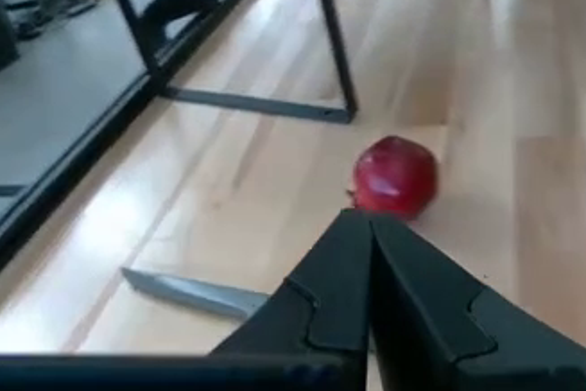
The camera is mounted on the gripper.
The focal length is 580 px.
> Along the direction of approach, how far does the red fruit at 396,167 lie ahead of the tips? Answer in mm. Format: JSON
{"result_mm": 196}
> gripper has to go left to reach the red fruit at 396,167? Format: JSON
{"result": false}
